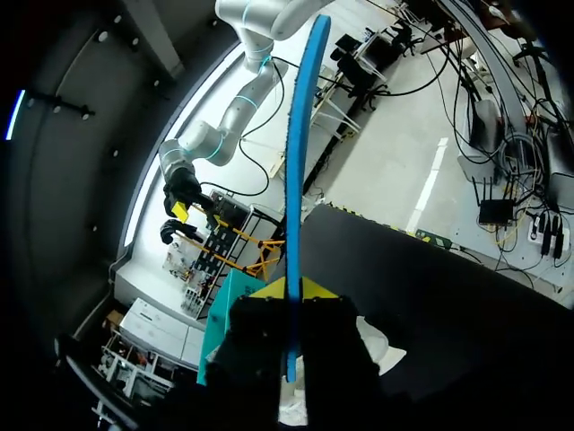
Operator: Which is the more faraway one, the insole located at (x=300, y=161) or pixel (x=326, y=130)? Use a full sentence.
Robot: Looking at the insole located at (x=300, y=161) and pixel (x=326, y=130), the one further back is pixel (x=326, y=130).
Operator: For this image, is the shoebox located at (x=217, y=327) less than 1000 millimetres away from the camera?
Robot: yes
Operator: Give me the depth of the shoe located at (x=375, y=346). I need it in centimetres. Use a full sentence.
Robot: The shoe located at (x=375, y=346) appears at a camera distance of 16.8 centimetres.
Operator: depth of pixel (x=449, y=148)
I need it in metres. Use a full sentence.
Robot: The distance from the camera to pixel (x=449, y=148) is 0.998 metres.
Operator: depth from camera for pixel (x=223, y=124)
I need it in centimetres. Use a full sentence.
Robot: Pixel (x=223, y=124) has a depth from the camera of 56.0 centimetres.
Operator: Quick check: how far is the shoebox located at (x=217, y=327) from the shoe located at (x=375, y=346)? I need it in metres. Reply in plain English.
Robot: Straight-line distance, the shoebox located at (x=217, y=327) to the shoe located at (x=375, y=346): 0.741 metres.
